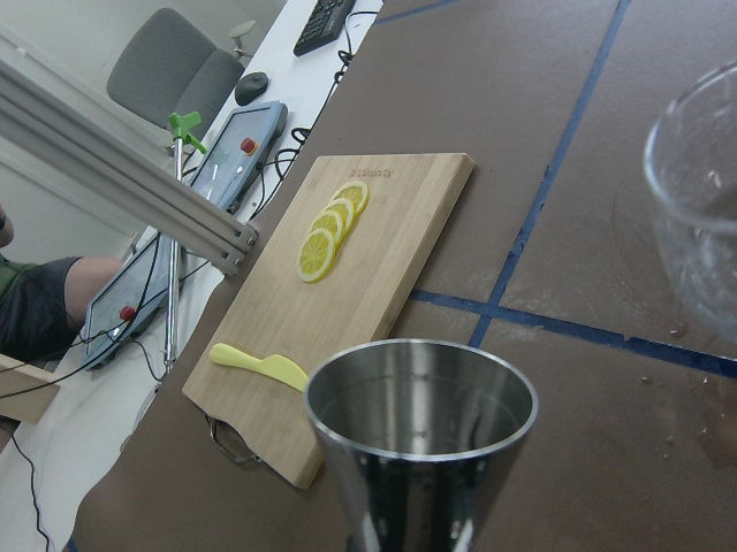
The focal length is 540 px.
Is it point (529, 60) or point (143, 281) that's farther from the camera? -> Point (143, 281).
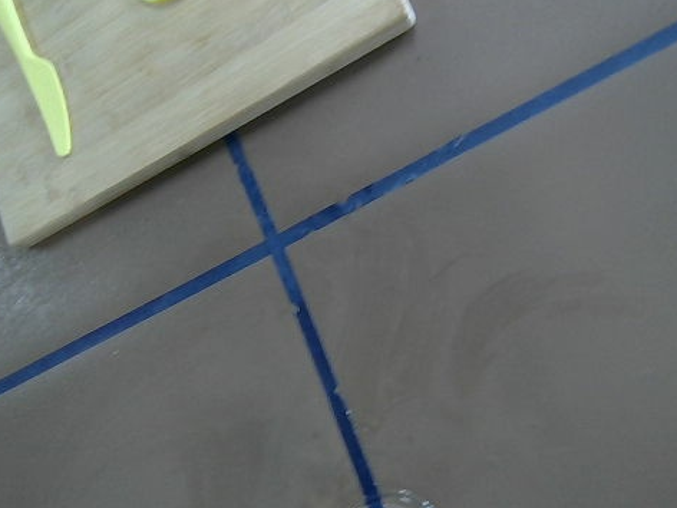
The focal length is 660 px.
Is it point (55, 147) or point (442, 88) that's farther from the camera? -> Point (55, 147).
